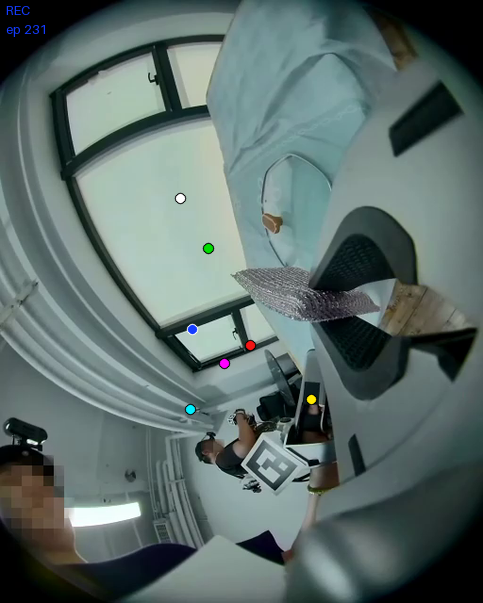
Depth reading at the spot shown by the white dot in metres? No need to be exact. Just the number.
0.9
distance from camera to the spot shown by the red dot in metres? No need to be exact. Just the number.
2.1
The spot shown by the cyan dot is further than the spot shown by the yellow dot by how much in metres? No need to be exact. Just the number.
1.6
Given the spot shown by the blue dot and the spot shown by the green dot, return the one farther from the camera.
spot shown by the blue dot
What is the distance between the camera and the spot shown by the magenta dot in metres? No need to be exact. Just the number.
2.1
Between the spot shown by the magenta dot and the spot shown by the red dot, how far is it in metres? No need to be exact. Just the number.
0.5
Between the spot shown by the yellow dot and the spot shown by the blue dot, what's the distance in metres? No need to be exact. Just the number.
1.6
